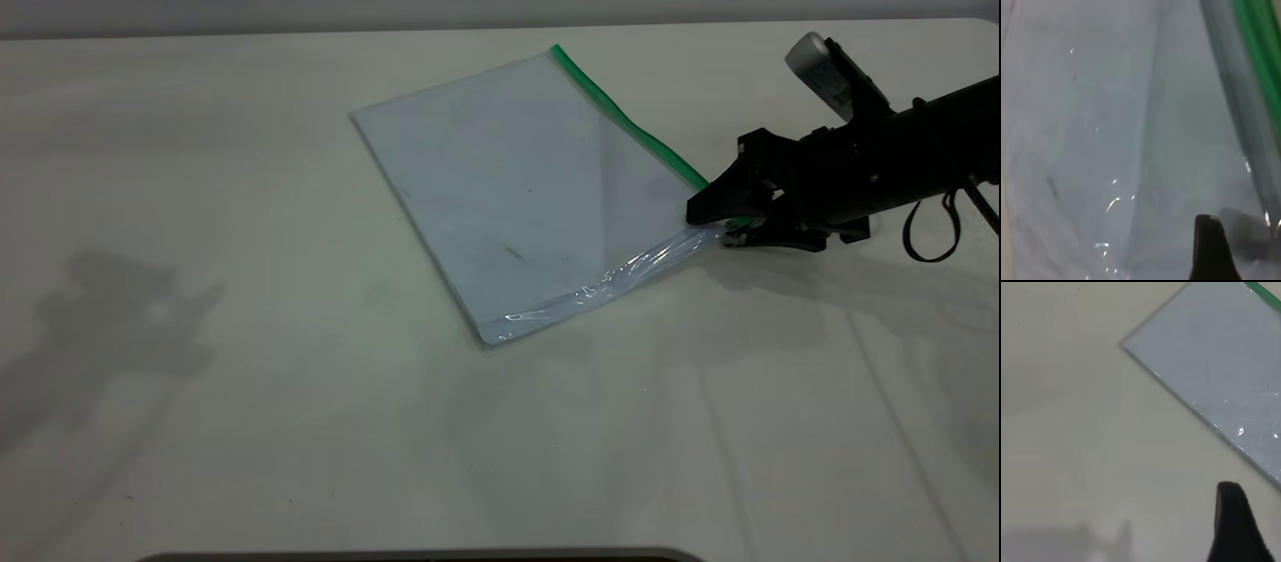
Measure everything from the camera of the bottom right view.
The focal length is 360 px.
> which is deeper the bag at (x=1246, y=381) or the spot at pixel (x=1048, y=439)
the bag at (x=1246, y=381)
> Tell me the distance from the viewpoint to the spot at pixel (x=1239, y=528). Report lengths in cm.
9.2 cm
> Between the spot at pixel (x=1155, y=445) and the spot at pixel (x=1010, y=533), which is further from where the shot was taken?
the spot at pixel (x=1155, y=445)
